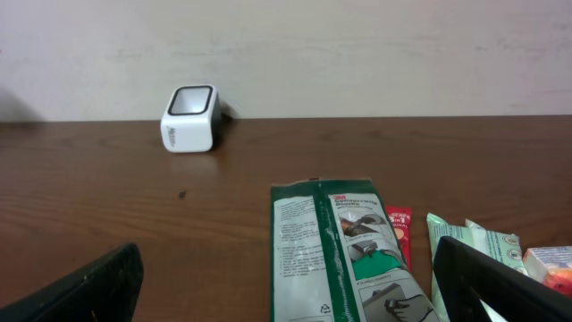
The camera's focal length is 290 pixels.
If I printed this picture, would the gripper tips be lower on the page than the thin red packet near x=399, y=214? Yes
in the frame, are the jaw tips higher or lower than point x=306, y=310 Higher
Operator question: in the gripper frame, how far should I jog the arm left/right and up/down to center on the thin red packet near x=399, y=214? Right: 13.6 cm and down: 12.8 cm
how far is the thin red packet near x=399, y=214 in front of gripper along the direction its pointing Around 21.2 cm
